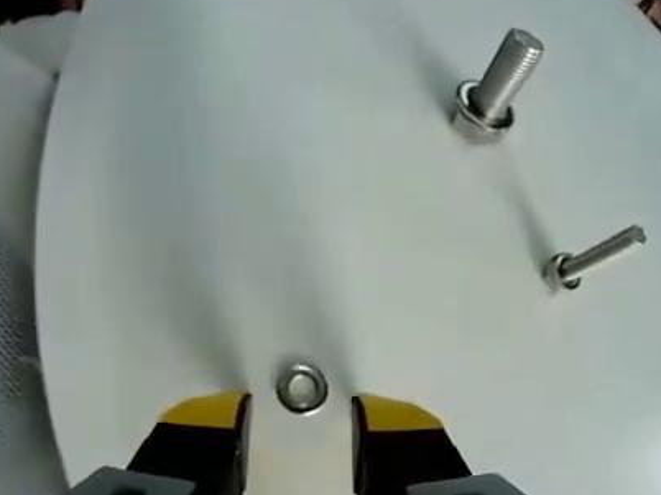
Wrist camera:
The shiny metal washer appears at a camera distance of twelve centimetres.
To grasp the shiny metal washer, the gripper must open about two centimetres.
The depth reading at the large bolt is twelve centimetres.
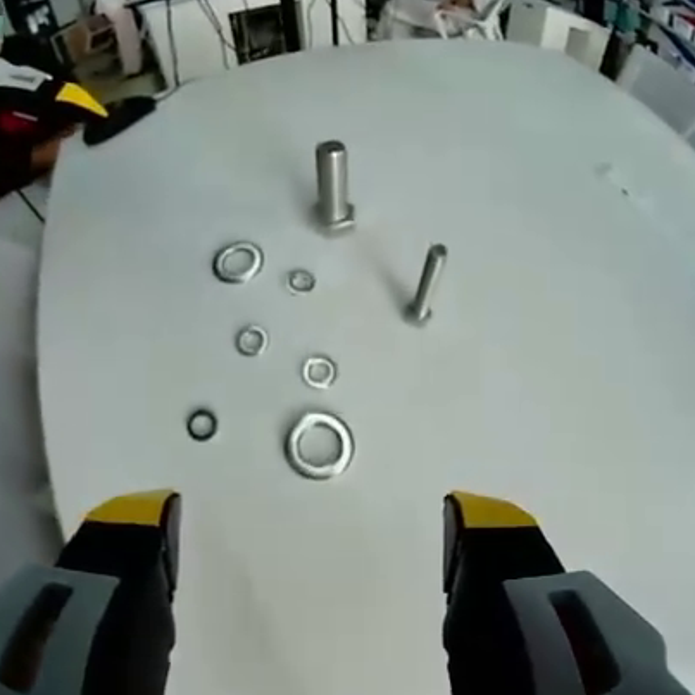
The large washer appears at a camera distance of eighteen centimetres.
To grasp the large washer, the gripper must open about three centimetres.
